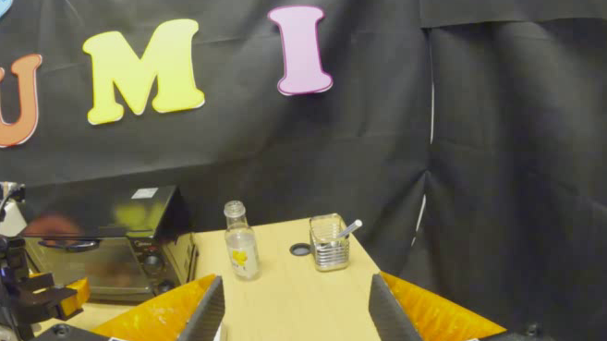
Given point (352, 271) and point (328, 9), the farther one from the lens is point (328, 9).
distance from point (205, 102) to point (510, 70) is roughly 805 millimeters
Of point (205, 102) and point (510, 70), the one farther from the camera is point (205, 102).
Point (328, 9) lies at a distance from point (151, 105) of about 597 millimeters.
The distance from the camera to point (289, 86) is 797 millimeters.
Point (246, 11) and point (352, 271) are 799 millimeters apart.
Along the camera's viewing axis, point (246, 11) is 709 millimeters out.
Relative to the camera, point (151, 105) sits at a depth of 728 millimeters.
